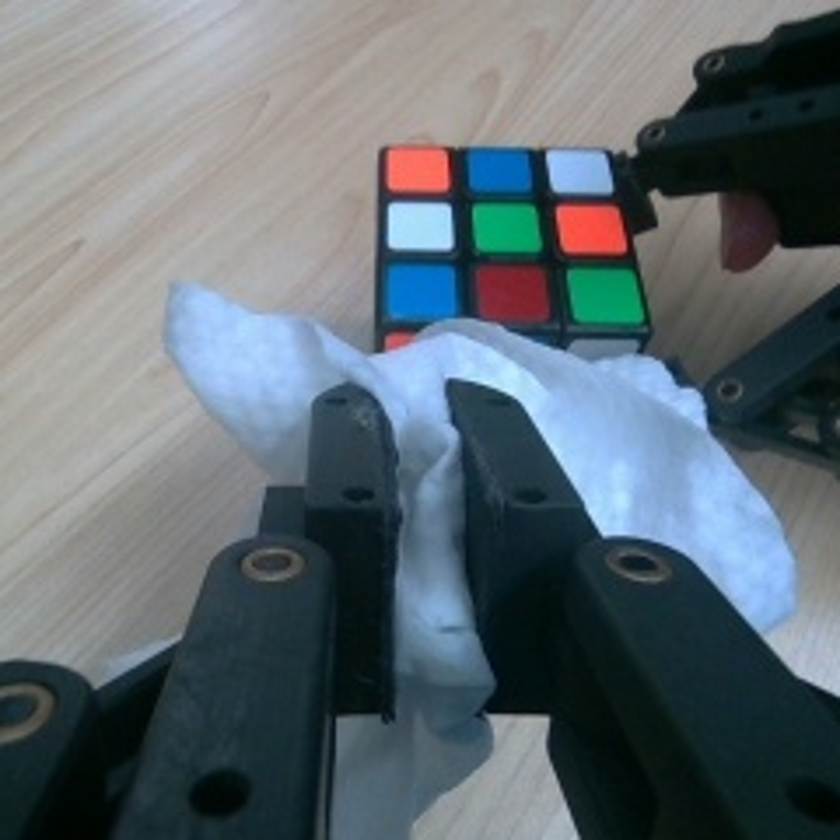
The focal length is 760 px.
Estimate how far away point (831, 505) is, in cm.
20.6
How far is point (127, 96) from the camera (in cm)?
29.3
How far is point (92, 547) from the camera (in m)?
0.197
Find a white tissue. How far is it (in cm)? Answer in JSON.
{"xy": [666, 491], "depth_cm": 9.5}
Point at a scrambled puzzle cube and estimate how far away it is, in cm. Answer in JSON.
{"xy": [502, 239], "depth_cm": 17.3}
